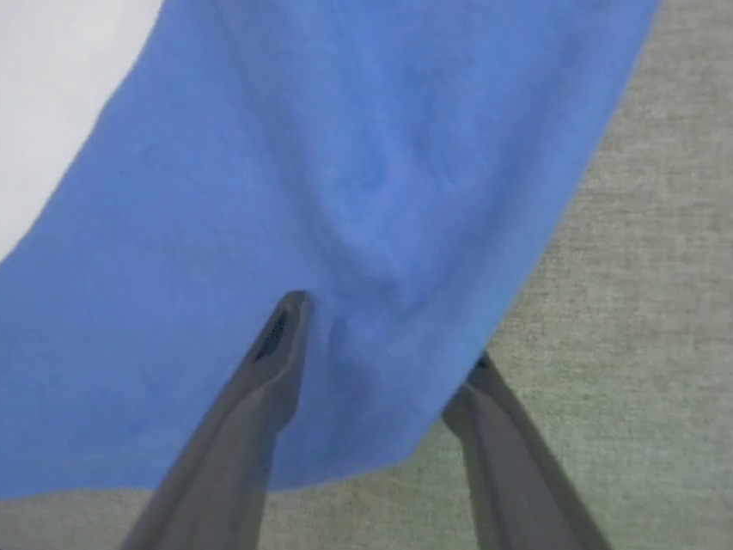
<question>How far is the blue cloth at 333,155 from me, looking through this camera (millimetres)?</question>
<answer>~95 millimetres</answer>
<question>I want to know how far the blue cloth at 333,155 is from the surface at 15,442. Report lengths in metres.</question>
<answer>~0.117 metres</answer>
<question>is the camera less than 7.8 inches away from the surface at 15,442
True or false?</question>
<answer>true</answer>
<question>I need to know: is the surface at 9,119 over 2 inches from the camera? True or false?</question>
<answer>true</answer>
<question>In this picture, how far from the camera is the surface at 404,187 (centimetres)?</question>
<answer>~10.0 centimetres</answer>
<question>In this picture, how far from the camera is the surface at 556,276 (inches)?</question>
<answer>~4.1 inches</answer>
